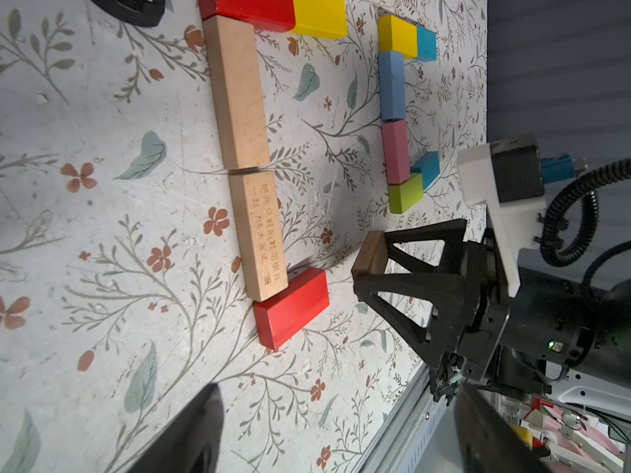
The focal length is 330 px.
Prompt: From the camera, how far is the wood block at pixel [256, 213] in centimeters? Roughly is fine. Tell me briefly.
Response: The camera is separated from the wood block at pixel [256, 213] by 20 cm.

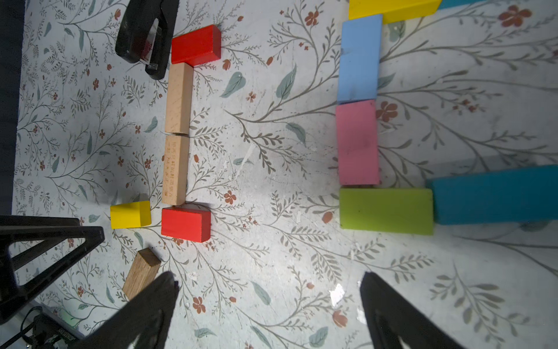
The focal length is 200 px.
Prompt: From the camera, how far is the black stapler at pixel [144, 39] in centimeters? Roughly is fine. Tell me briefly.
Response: The camera is separated from the black stapler at pixel [144, 39] by 22 cm.

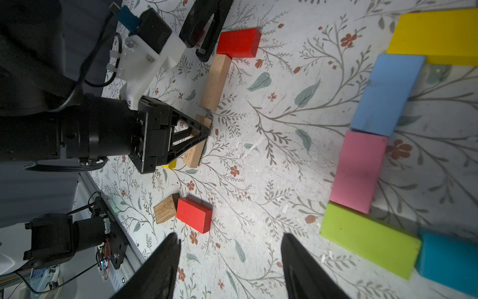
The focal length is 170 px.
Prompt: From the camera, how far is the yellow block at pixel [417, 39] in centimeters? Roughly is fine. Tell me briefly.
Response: The camera is separated from the yellow block at pixel [417, 39] by 13 cm.

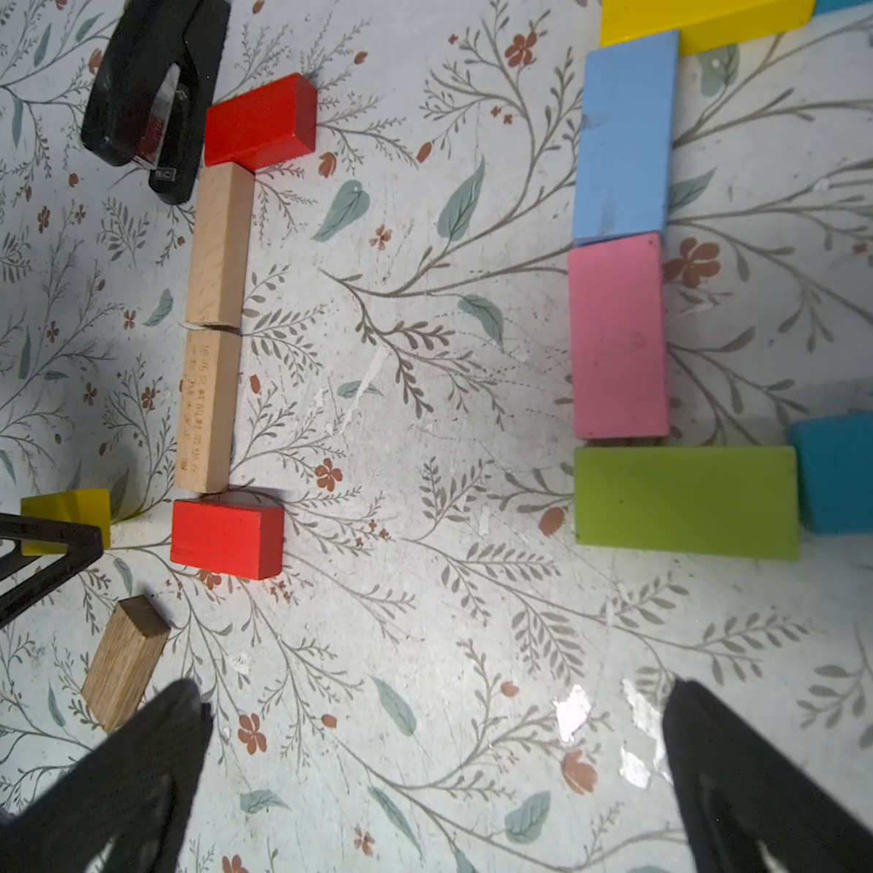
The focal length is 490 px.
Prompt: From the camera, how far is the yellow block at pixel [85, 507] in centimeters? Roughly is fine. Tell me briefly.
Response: The camera is separated from the yellow block at pixel [85, 507] by 25 cm.

